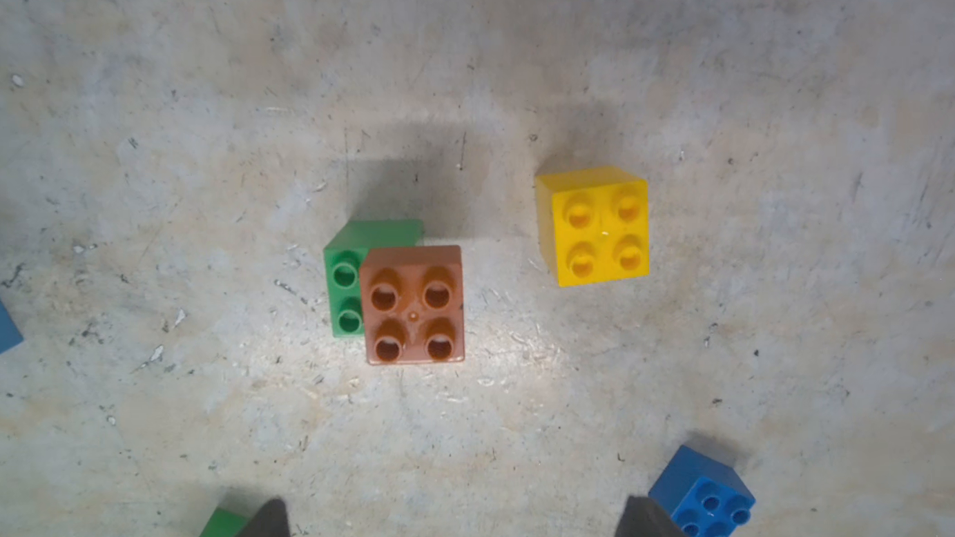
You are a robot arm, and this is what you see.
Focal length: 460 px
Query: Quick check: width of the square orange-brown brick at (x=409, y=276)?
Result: about 1.2 in
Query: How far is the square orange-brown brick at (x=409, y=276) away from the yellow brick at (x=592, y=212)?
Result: about 2.5 in
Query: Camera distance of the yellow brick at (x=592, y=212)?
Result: about 6.1 in
